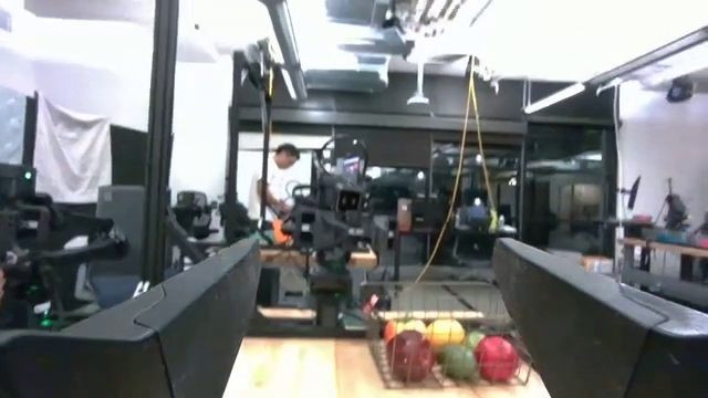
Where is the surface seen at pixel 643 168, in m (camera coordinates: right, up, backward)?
(3.606, 0.351, -4.436)

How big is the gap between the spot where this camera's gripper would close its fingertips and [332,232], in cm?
48.6

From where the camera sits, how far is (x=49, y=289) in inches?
29.05

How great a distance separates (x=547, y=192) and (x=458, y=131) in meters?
1.45

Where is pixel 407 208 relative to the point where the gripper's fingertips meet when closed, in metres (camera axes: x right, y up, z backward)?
(0.677, -0.126, -4.461)

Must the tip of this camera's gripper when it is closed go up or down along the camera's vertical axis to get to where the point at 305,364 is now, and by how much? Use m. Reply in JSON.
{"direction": "down", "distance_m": 0.273}

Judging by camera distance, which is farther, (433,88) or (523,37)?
(433,88)

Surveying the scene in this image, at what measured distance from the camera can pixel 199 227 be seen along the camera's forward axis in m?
2.43

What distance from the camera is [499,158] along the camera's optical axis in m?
4.83

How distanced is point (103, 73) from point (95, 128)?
1.789 ft

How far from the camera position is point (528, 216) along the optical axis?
4800 millimetres

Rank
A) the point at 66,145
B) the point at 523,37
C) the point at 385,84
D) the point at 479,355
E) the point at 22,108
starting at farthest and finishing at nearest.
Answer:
the point at 385,84 > the point at 523,37 > the point at 66,145 > the point at 22,108 > the point at 479,355

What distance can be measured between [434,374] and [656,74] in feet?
17.73

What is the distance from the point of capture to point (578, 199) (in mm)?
4807

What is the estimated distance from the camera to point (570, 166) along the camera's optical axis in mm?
4865

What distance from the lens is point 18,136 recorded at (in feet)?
8.83

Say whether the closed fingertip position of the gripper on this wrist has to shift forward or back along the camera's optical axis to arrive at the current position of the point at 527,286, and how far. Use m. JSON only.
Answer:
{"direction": "back", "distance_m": 0.019}

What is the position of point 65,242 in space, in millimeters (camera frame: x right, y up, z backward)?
(-589, -94, -733)

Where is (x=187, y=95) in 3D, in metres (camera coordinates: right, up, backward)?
(-1.731, 1.059, -3.755)

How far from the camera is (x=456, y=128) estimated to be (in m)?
4.81

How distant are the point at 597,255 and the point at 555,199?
2.986ft

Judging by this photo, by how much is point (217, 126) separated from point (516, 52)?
3.44 metres

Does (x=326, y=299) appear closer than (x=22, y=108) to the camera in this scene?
Yes

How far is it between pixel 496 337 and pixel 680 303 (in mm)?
3088

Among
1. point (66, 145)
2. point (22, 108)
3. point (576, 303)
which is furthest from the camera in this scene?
point (66, 145)

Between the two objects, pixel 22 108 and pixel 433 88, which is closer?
pixel 22 108

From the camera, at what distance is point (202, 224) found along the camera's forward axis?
2.43 meters
